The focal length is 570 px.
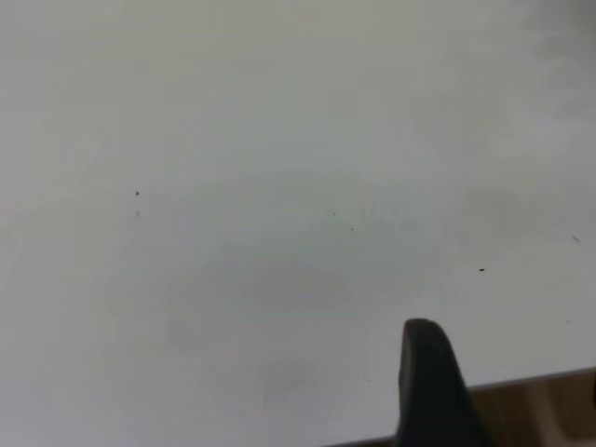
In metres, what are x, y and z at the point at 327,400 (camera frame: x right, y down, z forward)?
(0.016, 0.117, 0.390)

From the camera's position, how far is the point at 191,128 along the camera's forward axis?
49.3cm

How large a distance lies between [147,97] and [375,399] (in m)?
0.321

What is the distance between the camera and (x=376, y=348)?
40.2 cm

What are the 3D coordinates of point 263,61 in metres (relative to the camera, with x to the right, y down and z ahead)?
(-0.038, -0.155, 0.526)

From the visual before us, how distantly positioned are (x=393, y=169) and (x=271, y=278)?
138 millimetres

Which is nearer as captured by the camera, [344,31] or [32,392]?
[32,392]

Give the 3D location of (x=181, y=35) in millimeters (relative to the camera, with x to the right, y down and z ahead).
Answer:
(-115, -182, 537)

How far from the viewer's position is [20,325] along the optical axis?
414mm

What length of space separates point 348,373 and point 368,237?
107 mm

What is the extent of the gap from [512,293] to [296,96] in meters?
0.246

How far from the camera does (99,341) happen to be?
0.410m

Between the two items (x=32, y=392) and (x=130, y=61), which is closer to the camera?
(x=32, y=392)

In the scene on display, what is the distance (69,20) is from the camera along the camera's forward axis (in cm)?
54.3

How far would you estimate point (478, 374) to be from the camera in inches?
15.62

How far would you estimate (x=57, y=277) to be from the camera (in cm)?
43.2

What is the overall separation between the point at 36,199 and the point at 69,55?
151 mm

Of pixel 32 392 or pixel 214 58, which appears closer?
pixel 32 392

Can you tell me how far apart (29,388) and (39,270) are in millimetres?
88

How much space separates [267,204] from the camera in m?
0.458

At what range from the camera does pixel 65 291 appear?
1.400ft
